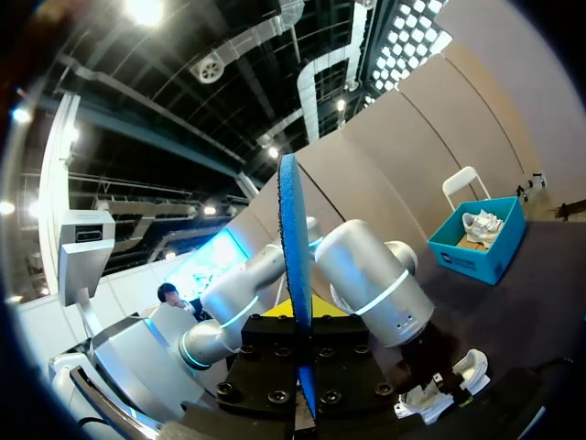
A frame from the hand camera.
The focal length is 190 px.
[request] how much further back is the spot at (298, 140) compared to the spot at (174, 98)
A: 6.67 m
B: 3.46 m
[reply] B: 3.46 m
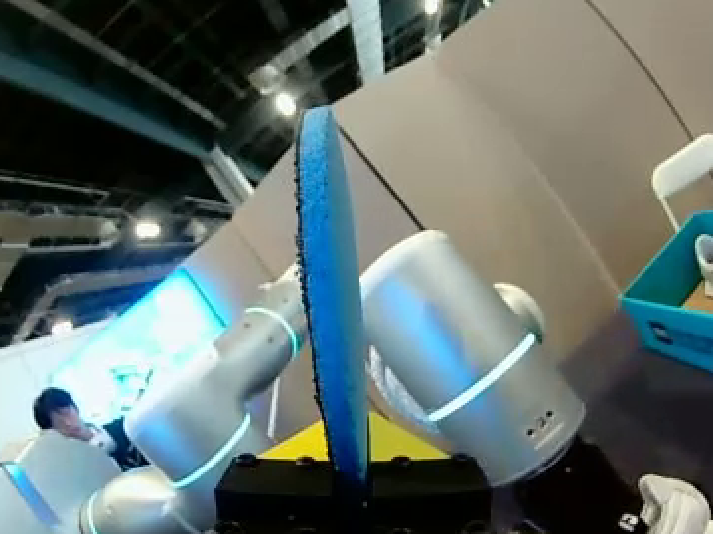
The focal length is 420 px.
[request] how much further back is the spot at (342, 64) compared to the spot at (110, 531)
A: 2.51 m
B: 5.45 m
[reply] B: 5.45 m
